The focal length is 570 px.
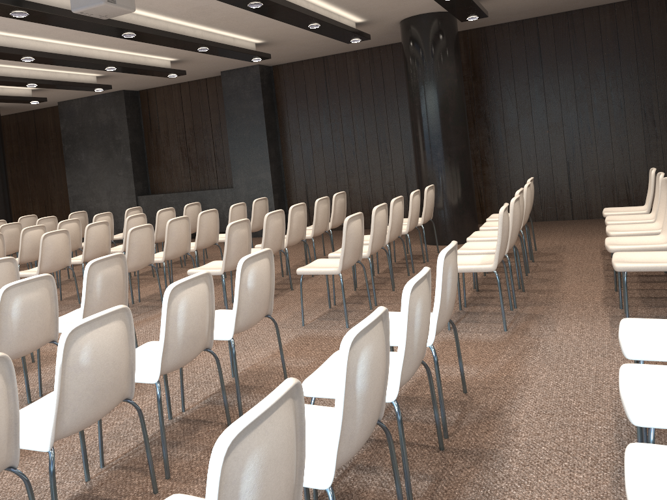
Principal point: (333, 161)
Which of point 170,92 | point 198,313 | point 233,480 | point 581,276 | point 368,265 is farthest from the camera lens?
point 170,92

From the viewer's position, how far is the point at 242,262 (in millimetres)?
3248

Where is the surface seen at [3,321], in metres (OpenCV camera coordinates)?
(-1.85, 0.89, 3.20)

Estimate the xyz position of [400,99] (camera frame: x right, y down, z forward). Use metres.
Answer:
(1.14, -1.07, 9.72)

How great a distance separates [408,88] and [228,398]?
17.8 feet

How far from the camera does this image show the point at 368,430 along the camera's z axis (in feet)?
6.05

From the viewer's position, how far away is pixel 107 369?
2295 mm

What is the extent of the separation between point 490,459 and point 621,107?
713 centimetres

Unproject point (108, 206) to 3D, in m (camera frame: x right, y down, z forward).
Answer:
(-4.75, 0.93, 12.06)

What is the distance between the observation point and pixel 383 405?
207 centimetres

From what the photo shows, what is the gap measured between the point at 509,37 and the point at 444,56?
1864 mm

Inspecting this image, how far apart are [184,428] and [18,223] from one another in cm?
668

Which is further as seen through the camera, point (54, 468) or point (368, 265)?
point (368, 265)

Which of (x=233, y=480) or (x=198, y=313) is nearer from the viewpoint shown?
(x=233, y=480)

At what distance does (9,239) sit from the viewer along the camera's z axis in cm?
839

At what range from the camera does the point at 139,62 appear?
27.7ft

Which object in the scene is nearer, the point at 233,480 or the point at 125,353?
the point at 233,480

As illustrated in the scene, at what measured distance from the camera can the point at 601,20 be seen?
331 inches

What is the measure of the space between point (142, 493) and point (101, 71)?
805cm

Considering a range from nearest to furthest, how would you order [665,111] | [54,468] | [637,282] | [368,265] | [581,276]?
[54,468] → [637,282] → [581,276] → [368,265] → [665,111]

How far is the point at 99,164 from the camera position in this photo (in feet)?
39.6

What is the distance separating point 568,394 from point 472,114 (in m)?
6.56

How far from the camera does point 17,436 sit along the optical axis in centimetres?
200
